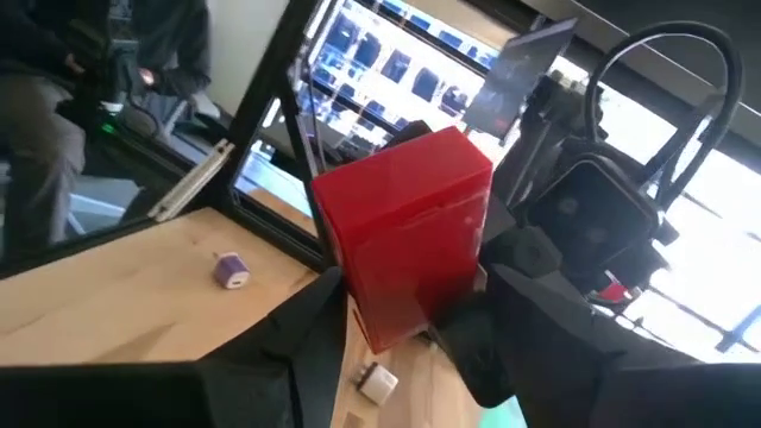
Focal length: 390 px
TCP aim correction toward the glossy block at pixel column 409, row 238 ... Left: 0 inches; up: 1 inch
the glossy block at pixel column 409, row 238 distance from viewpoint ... 3 inches
